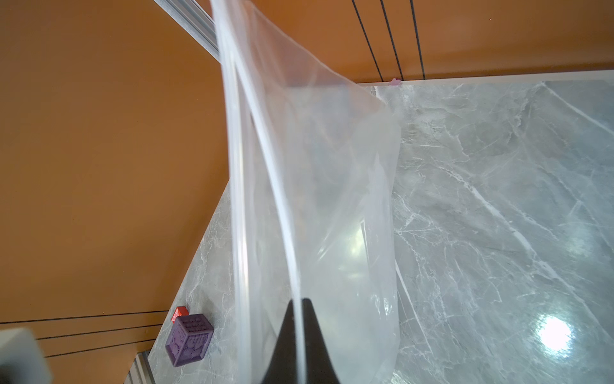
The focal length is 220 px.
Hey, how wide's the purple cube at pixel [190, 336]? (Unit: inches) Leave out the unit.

3

